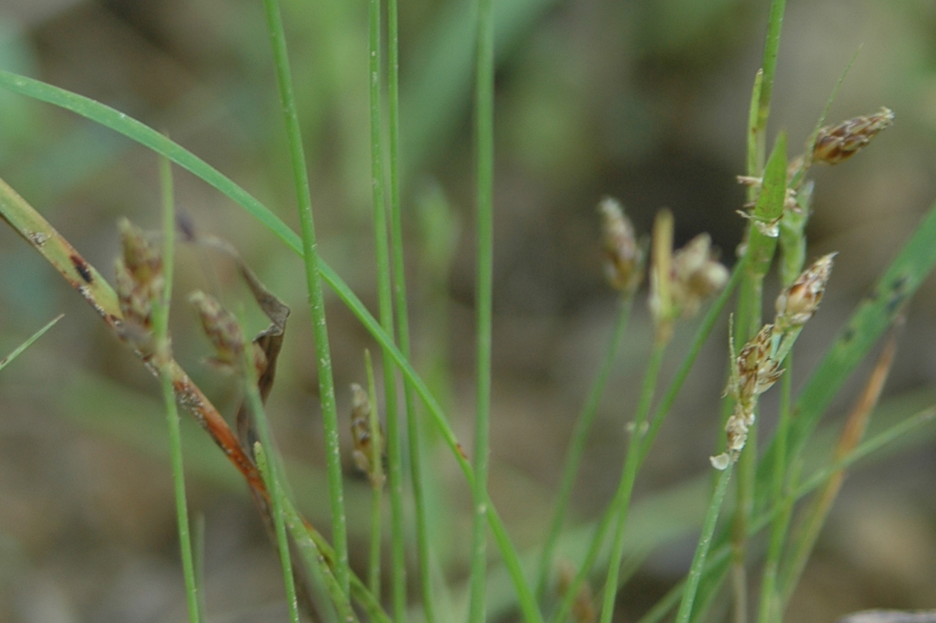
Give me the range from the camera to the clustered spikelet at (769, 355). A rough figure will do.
approximately 11 cm

